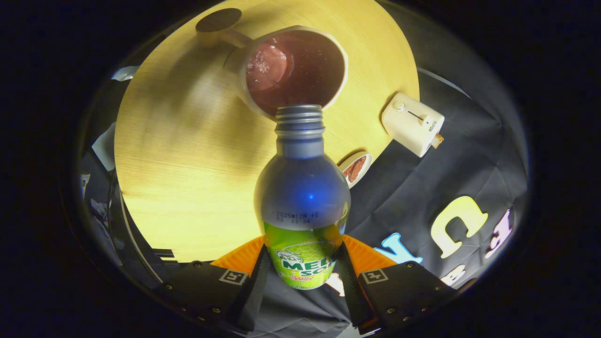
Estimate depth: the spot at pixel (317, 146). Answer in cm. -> Approximately 8.4 centimetres.
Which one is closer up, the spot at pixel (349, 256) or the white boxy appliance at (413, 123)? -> The closer one is the spot at pixel (349, 256).
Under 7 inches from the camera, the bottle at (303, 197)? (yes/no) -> Yes.
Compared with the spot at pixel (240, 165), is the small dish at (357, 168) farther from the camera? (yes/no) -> Yes.
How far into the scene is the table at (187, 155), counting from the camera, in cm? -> Its depth is about 18.8 centimetres.
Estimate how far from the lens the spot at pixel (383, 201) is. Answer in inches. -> Looks like 25.7 inches.
